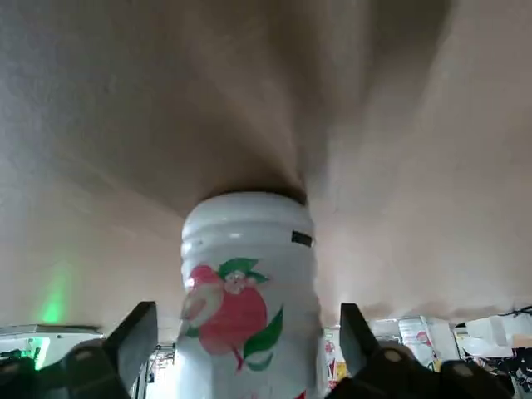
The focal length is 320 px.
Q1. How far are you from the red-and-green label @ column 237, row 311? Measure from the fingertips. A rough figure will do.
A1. About 4 centimetres.

